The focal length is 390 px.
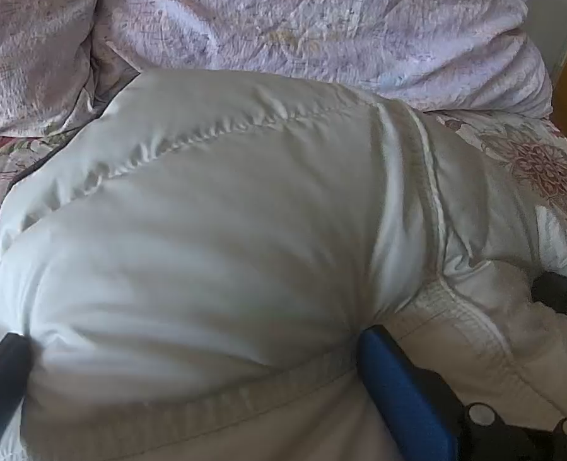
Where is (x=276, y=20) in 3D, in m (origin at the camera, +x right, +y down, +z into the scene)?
(0.002, -0.178, 0.297)

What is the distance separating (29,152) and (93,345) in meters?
0.230

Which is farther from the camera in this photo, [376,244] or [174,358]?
[376,244]

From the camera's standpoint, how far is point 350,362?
4.52 inches

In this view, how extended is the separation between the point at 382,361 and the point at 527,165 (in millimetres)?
376

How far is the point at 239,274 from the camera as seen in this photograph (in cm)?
9.9

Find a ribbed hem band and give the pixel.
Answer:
[198, 417]

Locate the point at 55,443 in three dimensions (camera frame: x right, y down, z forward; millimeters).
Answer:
(-57, 58, 79)

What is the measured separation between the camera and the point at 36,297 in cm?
9.6

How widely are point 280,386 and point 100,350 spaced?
50 mm

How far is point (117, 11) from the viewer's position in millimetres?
267

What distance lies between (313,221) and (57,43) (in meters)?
0.264

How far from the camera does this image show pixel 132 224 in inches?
3.91

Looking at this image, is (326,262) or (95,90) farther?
(95,90)

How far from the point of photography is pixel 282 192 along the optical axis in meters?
0.111

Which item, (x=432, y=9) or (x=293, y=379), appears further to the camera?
(x=432, y=9)

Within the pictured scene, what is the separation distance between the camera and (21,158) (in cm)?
23.9

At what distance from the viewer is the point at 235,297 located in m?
0.098
